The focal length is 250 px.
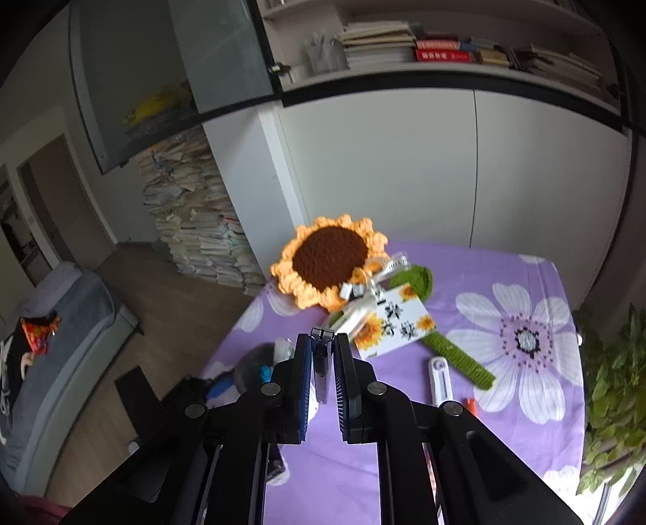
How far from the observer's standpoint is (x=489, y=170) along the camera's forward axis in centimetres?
46.7

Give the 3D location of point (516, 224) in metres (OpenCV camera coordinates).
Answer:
(0.536, -0.142, 0.518)

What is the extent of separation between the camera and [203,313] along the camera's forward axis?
4.081 feet

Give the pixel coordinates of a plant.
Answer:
(614, 384)

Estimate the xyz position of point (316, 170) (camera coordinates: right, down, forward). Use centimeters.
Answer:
(-1.3, -30.5, 67.3)

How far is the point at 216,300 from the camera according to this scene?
1.301 meters

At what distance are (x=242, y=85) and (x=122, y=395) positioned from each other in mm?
638

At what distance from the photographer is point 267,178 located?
26.79 inches

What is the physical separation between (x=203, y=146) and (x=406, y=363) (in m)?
0.936

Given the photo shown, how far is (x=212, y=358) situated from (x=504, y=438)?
43.6cm

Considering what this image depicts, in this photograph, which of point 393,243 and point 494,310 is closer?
point 494,310

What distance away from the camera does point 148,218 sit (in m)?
1.917

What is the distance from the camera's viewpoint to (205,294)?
53.67 inches

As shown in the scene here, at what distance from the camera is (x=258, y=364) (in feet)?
0.819

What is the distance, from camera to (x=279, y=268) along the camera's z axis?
432 mm

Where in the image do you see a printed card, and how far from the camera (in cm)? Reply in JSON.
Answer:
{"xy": [396, 323], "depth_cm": 31.8}

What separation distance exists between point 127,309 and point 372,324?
55.43 inches

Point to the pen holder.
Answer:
(254, 364)

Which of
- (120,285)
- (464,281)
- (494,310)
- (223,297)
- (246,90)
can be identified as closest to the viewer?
(494,310)

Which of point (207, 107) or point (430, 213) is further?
point (430, 213)
